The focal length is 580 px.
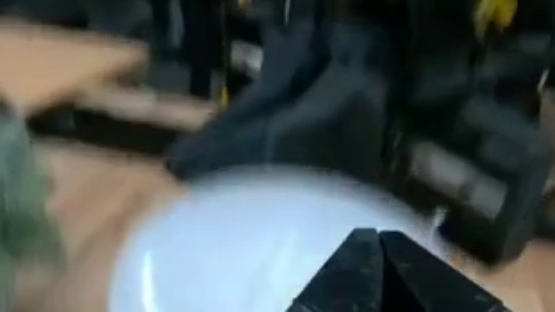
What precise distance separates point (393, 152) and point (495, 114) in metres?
0.041

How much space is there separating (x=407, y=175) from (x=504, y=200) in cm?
4.0

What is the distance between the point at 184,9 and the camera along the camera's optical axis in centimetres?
256.1

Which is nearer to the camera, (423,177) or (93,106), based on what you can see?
(423,177)

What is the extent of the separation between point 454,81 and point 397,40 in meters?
0.029

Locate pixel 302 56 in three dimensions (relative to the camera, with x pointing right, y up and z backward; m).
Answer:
(0.011, 0.041, -0.237)

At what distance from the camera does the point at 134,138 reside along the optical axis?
1.963ft

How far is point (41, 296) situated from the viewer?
0.383m

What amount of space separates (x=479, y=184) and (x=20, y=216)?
0.743ft

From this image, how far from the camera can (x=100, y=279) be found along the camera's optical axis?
40.7 centimetres

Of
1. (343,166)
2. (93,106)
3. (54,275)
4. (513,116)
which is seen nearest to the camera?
(513,116)

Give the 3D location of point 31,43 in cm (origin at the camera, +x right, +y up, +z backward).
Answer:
(-39.3, 18.0, -94.4)

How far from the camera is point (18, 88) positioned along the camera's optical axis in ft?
2.470

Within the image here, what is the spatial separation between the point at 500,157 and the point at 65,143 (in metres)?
0.501

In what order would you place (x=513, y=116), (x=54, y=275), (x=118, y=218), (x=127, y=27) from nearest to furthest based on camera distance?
(x=513, y=116), (x=54, y=275), (x=118, y=218), (x=127, y=27)

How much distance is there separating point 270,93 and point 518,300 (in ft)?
0.995

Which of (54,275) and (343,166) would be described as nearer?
(343,166)

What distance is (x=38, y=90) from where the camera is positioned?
75.4 cm

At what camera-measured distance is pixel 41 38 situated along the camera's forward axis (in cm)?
98.4

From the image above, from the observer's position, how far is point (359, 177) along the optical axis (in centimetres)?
22.0

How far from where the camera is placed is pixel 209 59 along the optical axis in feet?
8.134

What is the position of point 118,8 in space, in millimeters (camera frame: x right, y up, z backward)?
(-688, 645, -2551)

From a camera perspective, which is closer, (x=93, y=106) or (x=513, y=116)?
(x=513, y=116)
